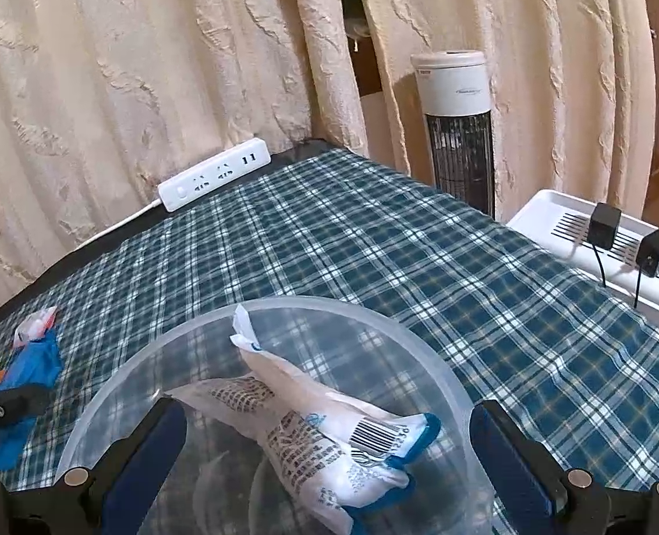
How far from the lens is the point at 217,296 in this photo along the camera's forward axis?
0.955 ft

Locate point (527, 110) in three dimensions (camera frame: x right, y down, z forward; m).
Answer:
(0.434, -0.357, 0.653)

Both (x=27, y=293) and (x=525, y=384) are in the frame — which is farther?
(x=27, y=293)

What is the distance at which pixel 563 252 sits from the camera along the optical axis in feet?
1.35

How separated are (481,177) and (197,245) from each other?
1.617ft

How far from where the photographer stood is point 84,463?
0.15m

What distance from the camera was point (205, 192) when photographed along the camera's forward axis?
1.754 feet

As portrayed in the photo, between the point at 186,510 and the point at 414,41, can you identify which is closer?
the point at 186,510

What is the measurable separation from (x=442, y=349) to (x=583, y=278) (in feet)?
0.39

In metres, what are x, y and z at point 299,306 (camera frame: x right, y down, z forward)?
(-0.017, 0.022, 0.204)

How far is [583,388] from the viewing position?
0.14 metres

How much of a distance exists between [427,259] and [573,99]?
733 millimetres

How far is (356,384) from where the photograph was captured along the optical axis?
0.623 feet

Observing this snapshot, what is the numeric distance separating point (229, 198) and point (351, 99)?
0.787 ft

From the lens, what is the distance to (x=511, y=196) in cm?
76.3

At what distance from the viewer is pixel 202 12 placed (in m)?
0.39

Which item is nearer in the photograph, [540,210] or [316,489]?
[316,489]
